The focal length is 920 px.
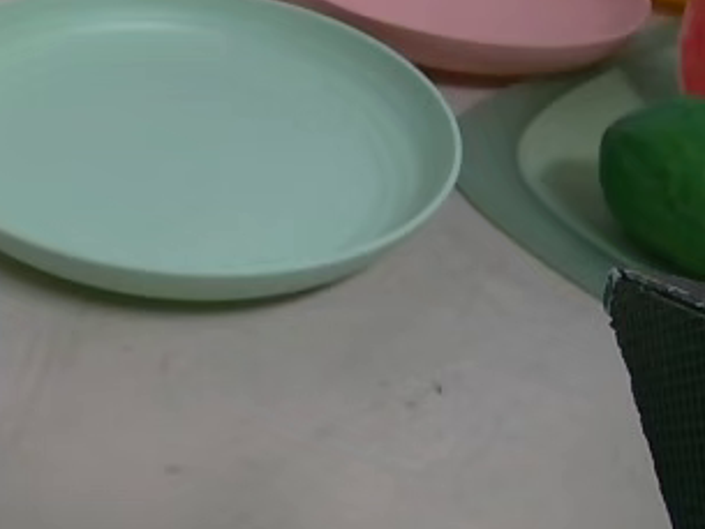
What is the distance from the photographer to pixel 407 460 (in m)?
0.224

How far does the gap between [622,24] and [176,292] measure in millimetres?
278

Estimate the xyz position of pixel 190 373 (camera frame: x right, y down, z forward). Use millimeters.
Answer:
(-41, 28, 229)

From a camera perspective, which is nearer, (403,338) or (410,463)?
(410,463)

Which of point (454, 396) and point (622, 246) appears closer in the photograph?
point (454, 396)

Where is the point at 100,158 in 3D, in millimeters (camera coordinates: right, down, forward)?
(-82, -35, 289)

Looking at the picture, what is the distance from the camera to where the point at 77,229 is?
0.840ft

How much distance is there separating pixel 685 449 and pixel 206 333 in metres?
0.166

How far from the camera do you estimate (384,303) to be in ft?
0.876

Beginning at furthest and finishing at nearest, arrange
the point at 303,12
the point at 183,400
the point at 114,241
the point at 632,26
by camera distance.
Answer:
the point at 632,26, the point at 303,12, the point at 114,241, the point at 183,400

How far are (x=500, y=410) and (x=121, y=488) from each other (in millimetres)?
100

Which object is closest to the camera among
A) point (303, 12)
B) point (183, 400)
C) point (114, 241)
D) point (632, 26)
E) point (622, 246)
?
point (183, 400)

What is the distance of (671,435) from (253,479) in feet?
0.430

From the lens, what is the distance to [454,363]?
9.97 inches

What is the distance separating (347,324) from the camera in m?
0.257

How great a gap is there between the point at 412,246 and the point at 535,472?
0.087 metres

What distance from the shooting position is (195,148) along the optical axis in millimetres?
305

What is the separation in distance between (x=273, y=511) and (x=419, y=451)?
0.042 meters

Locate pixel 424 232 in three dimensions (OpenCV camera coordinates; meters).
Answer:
(0.022, -0.011, 0.298)

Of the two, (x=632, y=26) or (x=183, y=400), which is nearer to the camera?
(x=183, y=400)

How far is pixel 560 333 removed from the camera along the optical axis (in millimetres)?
273

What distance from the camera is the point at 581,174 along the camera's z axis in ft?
1.101

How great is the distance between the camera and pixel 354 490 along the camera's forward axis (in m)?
0.213
